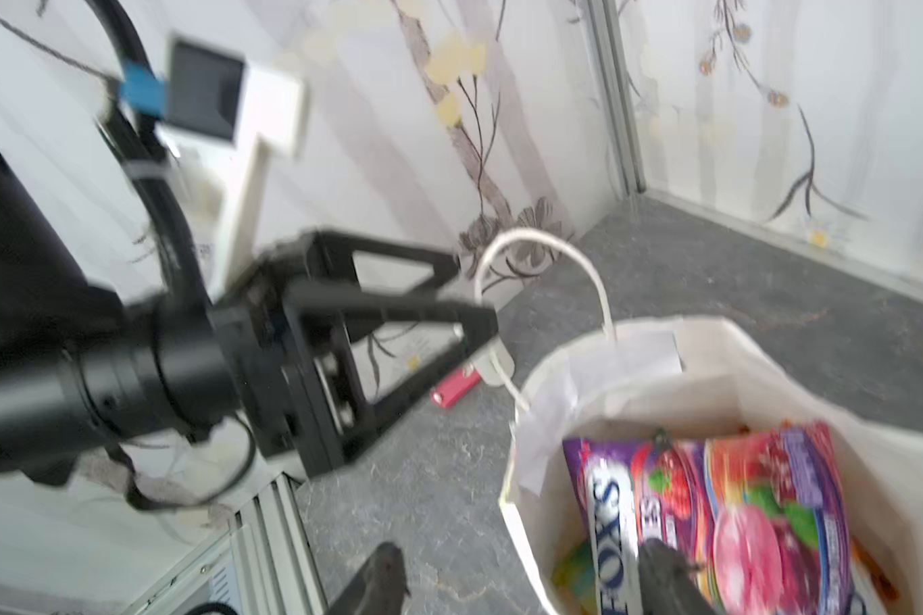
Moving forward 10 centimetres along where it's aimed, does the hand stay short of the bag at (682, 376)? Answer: yes
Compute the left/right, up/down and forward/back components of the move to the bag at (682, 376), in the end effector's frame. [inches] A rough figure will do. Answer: 5 to the right, 4 down and 8 forward
